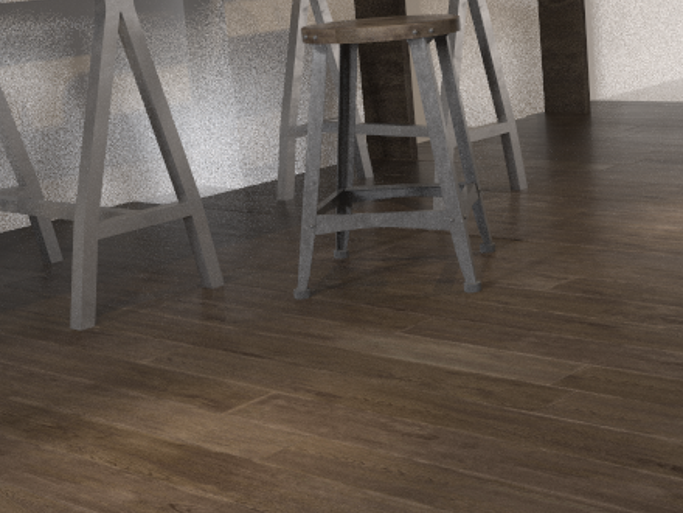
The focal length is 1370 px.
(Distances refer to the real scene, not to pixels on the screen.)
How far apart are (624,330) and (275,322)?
2.16ft

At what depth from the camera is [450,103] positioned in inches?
113

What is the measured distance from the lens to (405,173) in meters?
4.02

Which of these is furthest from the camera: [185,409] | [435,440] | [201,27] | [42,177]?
[201,27]

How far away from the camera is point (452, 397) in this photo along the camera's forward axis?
2071 mm

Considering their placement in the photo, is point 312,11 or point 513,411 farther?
point 312,11

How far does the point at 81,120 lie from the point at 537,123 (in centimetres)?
169

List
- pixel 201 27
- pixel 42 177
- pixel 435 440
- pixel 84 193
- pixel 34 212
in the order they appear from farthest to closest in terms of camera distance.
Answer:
pixel 201 27 → pixel 42 177 → pixel 34 212 → pixel 84 193 → pixel 435 440

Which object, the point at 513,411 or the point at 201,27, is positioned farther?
the point at 201,27

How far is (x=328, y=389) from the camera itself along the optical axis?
2164 mm

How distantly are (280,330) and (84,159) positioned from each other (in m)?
0.50

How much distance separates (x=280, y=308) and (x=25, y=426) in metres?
0.66

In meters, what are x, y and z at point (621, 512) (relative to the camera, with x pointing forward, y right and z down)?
(1.61, 0.33, 0.30)

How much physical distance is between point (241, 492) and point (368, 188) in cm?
126

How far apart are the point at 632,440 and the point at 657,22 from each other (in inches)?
160

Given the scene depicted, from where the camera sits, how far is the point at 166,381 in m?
2.29

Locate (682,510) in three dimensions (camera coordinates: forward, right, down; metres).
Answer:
(1.59, 0.40, 0.30)

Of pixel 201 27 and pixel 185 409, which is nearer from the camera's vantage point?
pixel 185 409

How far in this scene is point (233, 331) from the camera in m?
2.54

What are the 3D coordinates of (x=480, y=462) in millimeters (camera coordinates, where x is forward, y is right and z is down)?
(1803, 182, 269)

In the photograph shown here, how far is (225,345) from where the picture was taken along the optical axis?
2.46m

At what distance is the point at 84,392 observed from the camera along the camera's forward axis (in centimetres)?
228

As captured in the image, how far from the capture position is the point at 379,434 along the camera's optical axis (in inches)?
76.6
